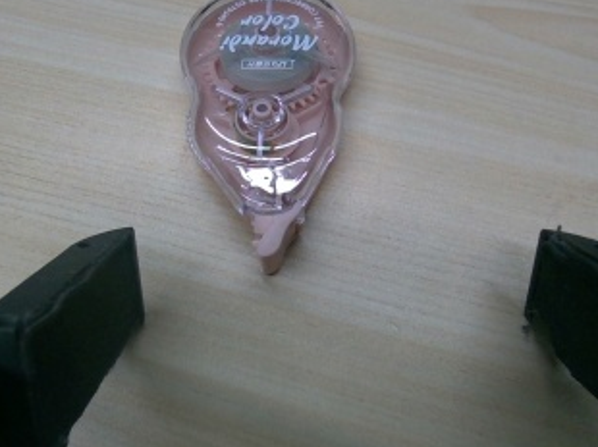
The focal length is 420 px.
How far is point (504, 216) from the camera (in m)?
0.112
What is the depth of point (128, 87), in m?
0.133
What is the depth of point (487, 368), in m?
0.094
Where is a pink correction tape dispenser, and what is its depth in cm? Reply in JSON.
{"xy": [267, 47], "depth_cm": 11.7}
